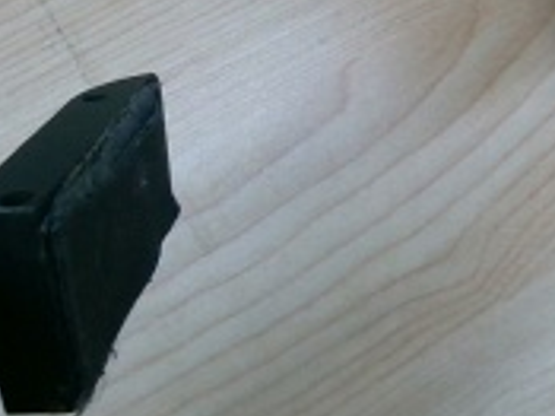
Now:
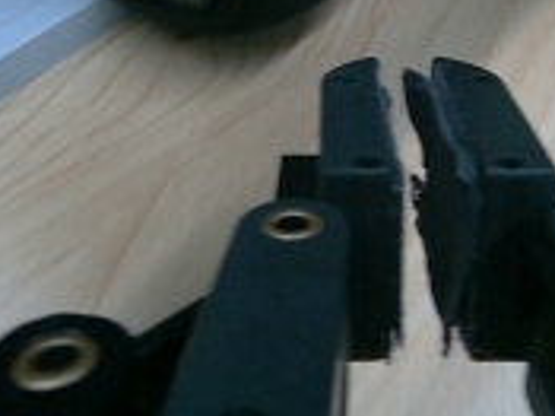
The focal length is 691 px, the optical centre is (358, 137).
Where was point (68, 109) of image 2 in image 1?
out of view
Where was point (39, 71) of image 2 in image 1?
out of view
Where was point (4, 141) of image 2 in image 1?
out of view
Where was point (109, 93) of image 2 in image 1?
out of view
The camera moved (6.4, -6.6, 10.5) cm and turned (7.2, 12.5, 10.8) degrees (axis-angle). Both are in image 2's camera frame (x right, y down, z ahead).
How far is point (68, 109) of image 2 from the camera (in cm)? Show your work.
In image 1: out of view, so can't triangulate
Estimated depth ≈ 17.1 cm
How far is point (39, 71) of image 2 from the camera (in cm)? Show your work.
In image 1: out of view, so can't triangulate
Estimated depth ≈ 17.5 cm
